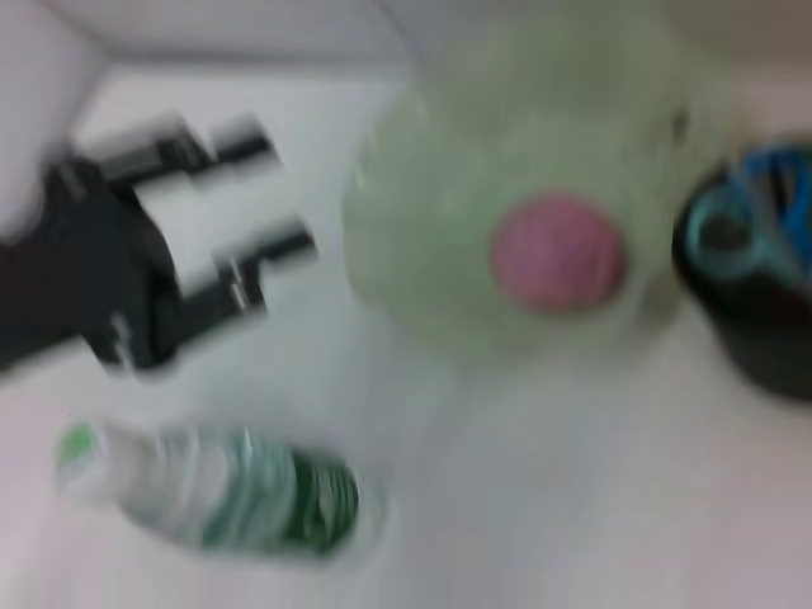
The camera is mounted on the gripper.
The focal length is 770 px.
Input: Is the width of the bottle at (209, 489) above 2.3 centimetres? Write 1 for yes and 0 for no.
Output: 1
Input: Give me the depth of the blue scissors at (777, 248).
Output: The blue scissors at (777, 248) sits about 0.280 metres away.
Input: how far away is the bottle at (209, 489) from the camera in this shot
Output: About 0.320 metres from the camera.
